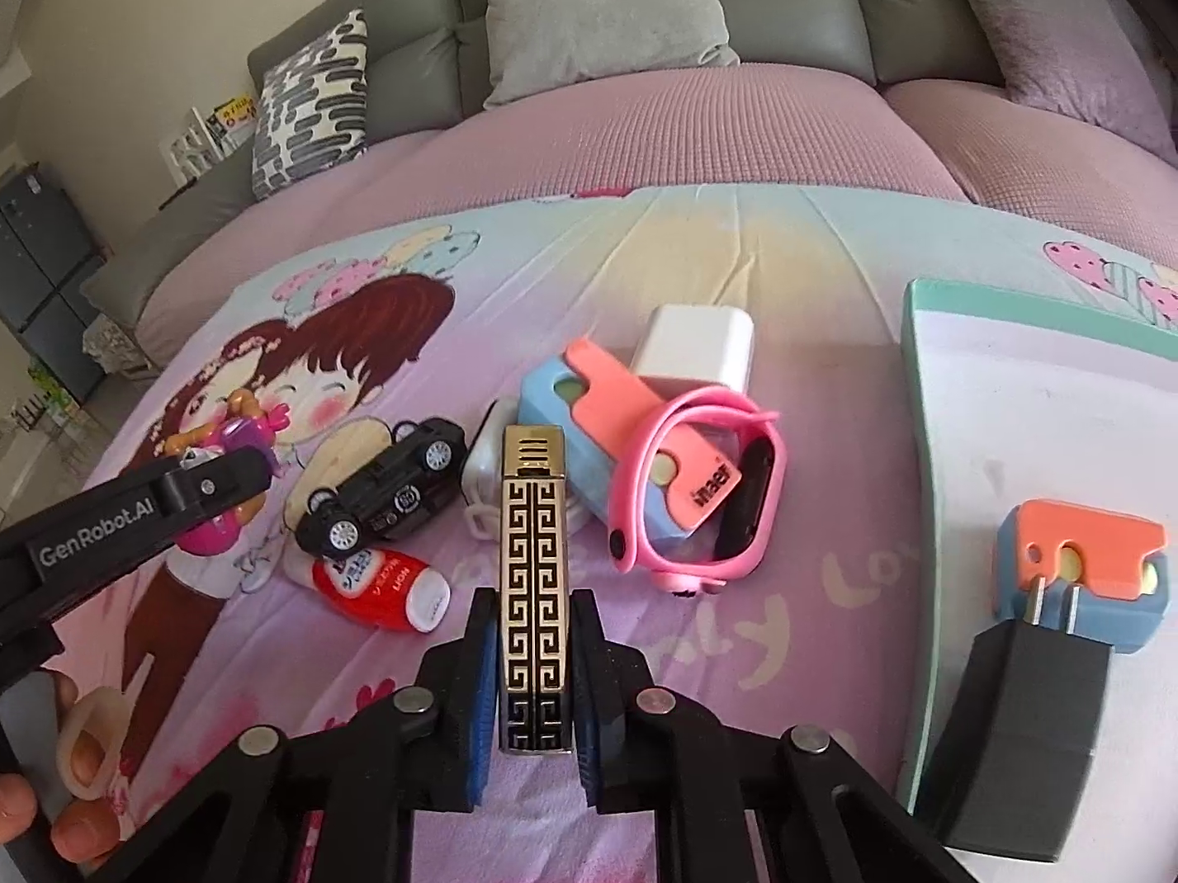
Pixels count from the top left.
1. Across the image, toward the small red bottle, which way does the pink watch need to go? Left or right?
left
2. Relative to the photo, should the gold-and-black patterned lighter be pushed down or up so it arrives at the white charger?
up
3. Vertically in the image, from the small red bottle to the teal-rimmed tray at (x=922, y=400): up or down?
up
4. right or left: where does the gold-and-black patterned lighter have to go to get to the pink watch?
right
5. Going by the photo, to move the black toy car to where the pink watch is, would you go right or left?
right
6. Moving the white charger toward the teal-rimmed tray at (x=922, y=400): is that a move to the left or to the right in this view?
right
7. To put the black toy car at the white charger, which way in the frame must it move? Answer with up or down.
up
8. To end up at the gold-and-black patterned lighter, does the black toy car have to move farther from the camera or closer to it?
closer
